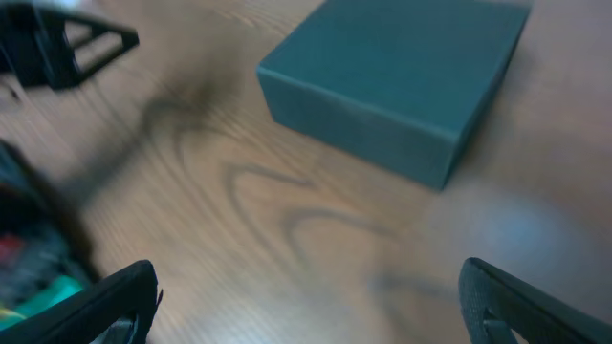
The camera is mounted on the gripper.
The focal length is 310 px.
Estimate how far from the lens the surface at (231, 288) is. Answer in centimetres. About 27.4 centimetres.
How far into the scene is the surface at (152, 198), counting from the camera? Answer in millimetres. About 350 millimetres.
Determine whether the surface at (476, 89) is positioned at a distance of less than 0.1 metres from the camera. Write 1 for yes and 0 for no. 0
